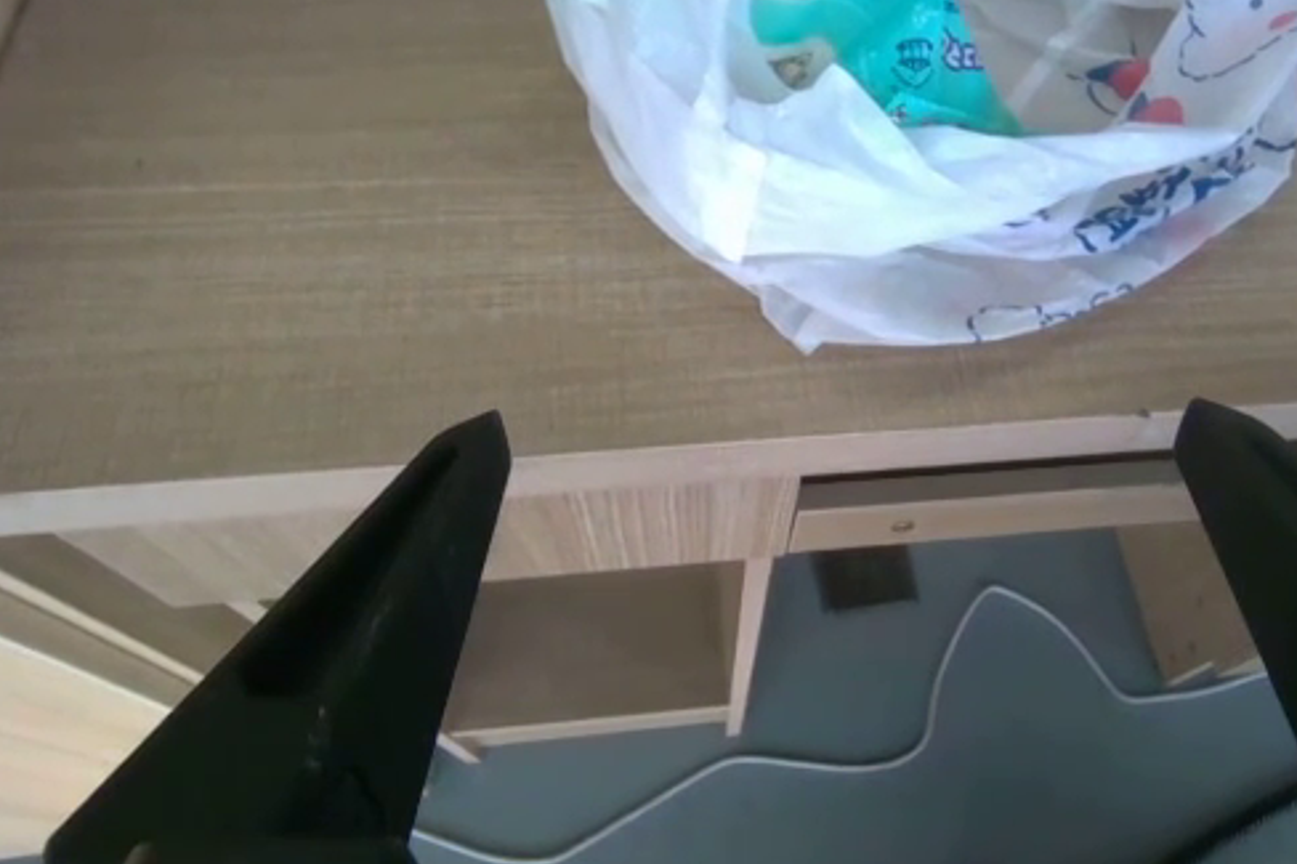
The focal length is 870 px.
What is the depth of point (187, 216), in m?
0.319
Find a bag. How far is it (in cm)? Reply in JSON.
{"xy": [974, 176], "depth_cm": 26.8}
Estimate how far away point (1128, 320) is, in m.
0.332
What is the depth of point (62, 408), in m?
0.277
